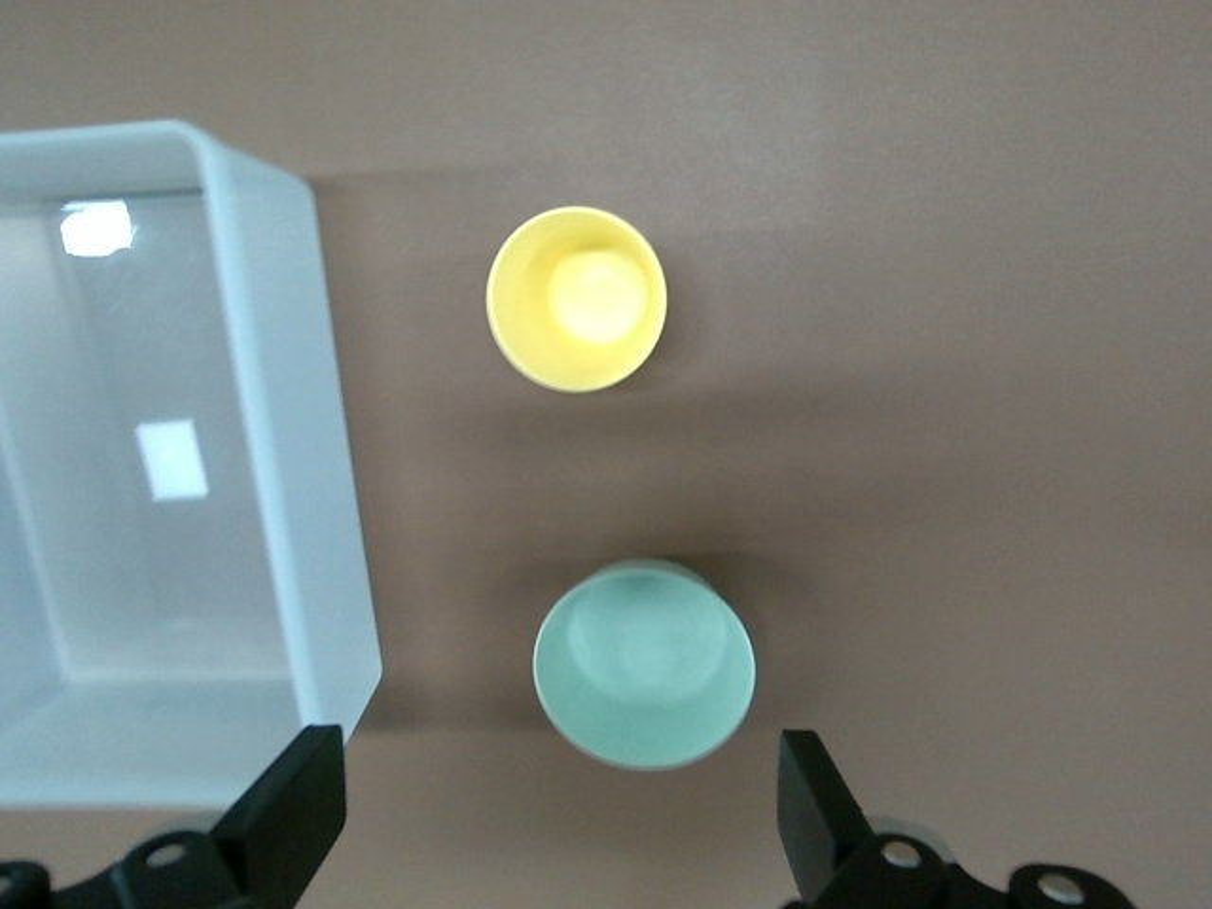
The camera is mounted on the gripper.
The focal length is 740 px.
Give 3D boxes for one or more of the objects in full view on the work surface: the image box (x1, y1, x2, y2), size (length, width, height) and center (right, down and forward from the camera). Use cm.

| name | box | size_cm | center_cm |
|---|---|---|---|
| yellow cup | [487, 206, 667, 392] | [7.8, 7.6, 7.1] | [-1.0, -7.5, 35.6] |
| teal cup | [532, 561, 756, 769] | [11.2, 11.0, 4.1] | [2.1, 12.1, 42.0] |

